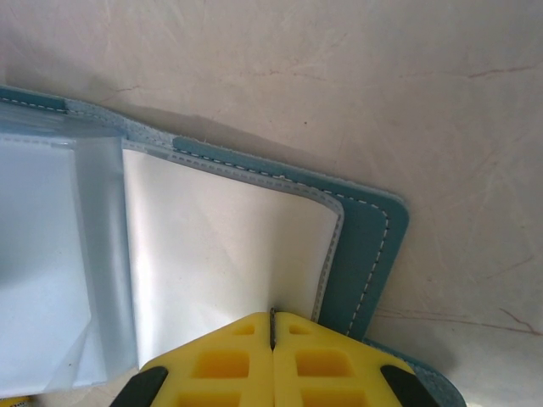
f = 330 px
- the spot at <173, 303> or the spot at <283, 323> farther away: spot at <173, 303>
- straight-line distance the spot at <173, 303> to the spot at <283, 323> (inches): 1.8
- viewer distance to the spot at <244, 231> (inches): 3.4
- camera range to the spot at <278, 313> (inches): 3.4
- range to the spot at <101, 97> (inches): 3.8
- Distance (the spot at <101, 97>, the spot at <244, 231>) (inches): 2.3
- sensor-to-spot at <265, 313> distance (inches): 3.5
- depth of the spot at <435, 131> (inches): 2.5
